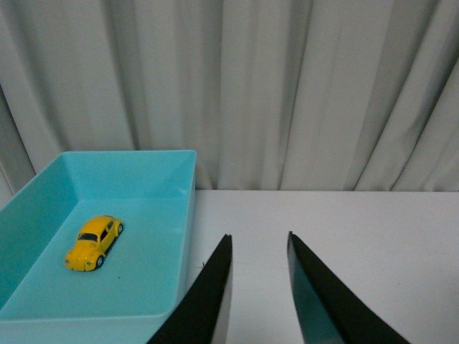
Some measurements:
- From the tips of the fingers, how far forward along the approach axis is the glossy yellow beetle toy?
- 227 mm.
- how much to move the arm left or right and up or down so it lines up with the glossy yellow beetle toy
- Left 201 mm and down 217 mm.
